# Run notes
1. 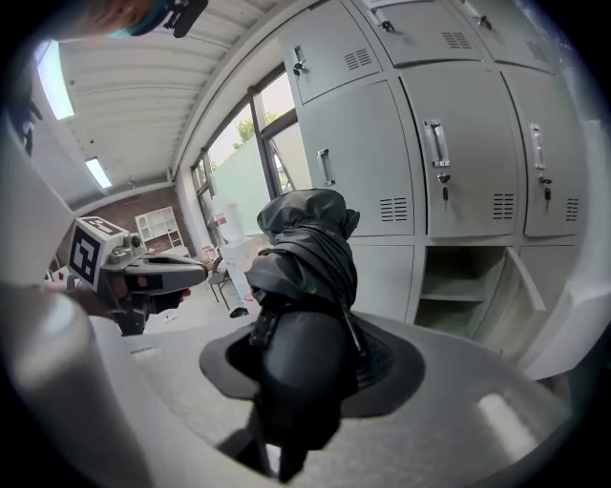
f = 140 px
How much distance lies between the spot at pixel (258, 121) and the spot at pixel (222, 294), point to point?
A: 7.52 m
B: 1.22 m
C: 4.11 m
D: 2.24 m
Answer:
D: 2.24 m
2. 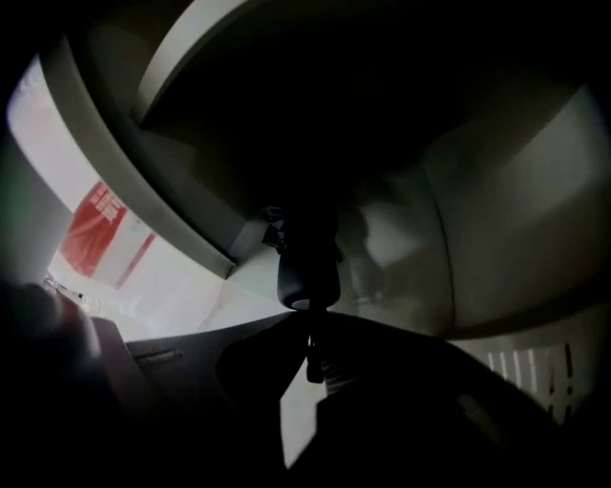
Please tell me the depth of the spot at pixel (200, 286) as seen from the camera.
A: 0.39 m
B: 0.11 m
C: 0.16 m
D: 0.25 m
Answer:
D: 0.25 m
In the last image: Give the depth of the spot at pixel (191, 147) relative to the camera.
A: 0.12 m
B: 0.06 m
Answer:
A: 0.12 m
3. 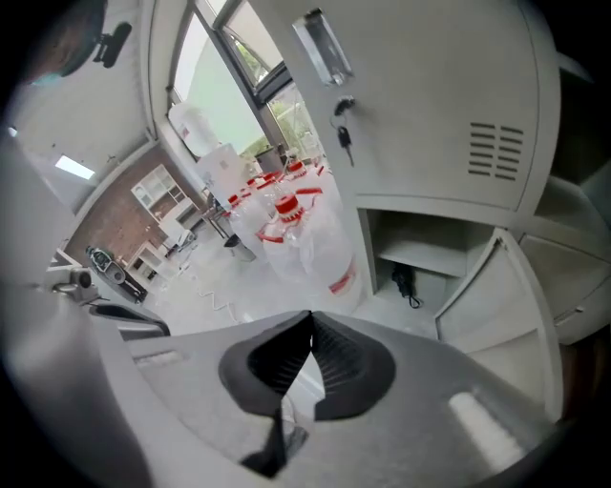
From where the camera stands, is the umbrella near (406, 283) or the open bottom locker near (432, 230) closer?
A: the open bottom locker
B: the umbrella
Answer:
A: the open bottom locker
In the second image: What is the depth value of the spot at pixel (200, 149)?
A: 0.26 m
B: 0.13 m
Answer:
B: 0.13 m
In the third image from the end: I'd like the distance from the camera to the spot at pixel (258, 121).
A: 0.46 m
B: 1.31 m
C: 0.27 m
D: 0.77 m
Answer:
B: 1.31 m
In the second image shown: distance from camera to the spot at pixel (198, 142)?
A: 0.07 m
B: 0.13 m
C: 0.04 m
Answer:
B: 0.13 m
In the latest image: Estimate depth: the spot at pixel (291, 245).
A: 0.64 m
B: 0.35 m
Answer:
B: 0.35 m
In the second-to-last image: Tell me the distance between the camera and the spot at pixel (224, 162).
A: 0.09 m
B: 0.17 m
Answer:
B: 0.17 m
